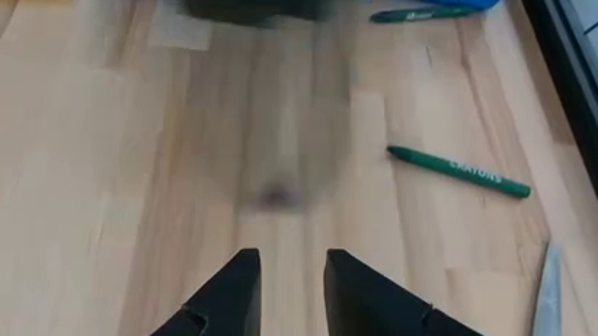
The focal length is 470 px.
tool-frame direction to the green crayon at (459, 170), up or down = down
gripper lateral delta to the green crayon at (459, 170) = right: 115mm
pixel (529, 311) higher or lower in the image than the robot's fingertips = lower
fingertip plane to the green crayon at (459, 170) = 175mm
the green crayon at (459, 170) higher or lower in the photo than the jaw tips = higher
